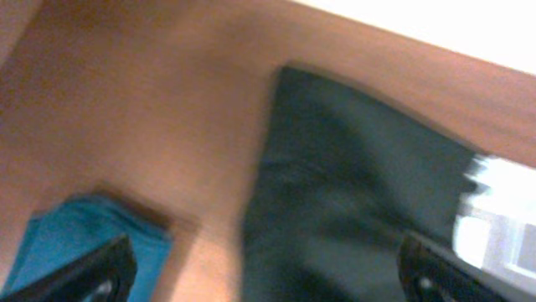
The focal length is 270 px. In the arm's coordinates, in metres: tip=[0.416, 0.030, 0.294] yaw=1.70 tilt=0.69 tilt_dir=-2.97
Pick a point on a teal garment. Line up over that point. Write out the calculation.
Teal garment: at (68, 231)
Spot straight below the gripper: (275, 223)
Gap right in the image ≈ -0.272 m
Gap up in the image ≈ -0.013 m
Image right, in the arm's axes = (cos(yaw), sin(yaw)) = (cos(1.70), sin(1.70)) = (-0.129, 0.992)
Image up, in the arm's axes = (-sin(yaw), cos(yaw)) = (-0.992, -0.129)
Move = gap right · image right + gap up · image up = -0.272 · (-0.129, 0.992) + (-0.013) · (-0.992, -0.129) = (0.048, -0.268) m
New position = tip + move = (0.416, 0.030) + (0.048, -0.268) = (0.464, -0.238) m
Distance to move = √(0.048² + (-0.268)²) = 0.272 m
Lined up already (within 0.02 m)? 0.272 ≥ 0.02, so no
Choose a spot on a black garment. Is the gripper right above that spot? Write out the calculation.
Black garment: at (362, 180)
Spot straight below the gripper: (275, 223)
Gap right in the image ≈ 0.125 m
Gap up in the image ≈ 0.060 m
Image right, in the arm's axes = (cos(yaw), sin(yaw)) = (cos(1.70), sin(1.70)) = (-0.129, 0.992)
Image up, in the arm's axes = (-sin(yaw), cos(yaw)) = (-0.992, -0.129)
Move = gap right · image right + gap up · image up = 0.125 · (-0.129, 0.992) + 0.060 · (-0.992, -0.129) = (-0.076, 0.116) m
New position = tip + move = (0.416, 0.030) + (-0.076, 0.116) = (0.340, 0.146) m
Distance to move = √((-0.076)² + 0.116²) = 0.139 m
Lined up (within 0.02 m)? 0.139 ≥ 0.02, so no
